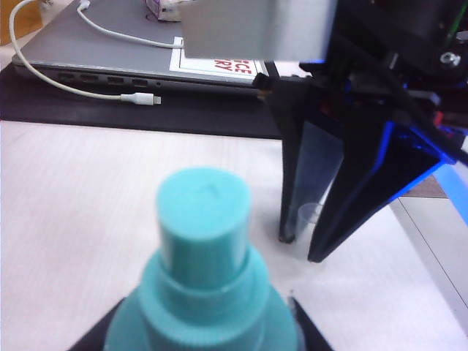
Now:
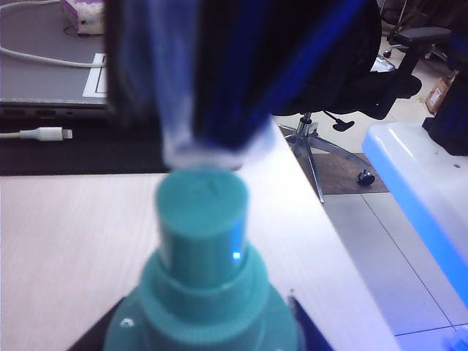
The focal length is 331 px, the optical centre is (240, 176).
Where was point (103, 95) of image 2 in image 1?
[185, 70]
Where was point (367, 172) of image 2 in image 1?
hidden
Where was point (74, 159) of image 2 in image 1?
[163, 119]
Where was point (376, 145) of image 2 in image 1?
hidden
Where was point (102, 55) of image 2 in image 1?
[180, 38]
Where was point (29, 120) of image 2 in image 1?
[127, 87]
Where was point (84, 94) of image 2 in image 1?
[170, 69]
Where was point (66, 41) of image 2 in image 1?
[149, 25]
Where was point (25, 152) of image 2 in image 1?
[125, 111]
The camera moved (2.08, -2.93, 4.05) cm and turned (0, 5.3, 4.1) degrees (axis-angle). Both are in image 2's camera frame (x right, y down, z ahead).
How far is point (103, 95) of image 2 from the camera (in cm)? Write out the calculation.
In image 1: (185, 70)
Lens distortion: small
Corrected for the turn = (185, 70) rotated by (0, -5.3, -4.1) degrees = (145, 73)
Disparity in x = 145 - 103 = 42 px
Pixels from centre = 145 - 240 = -95 px
Depth = (focal length × move right - pixels from centre × move ahead) / disparity = (331 × 2.08 - (-95) × 4.05) / 42 = (688.48 - (-384.75)) / 42 = 1073.23 / 42 = 25.6 cm
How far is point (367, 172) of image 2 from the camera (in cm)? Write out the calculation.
In image 1: hidden, so can't triangulate
Depth by eye ≈ 135.0 cm
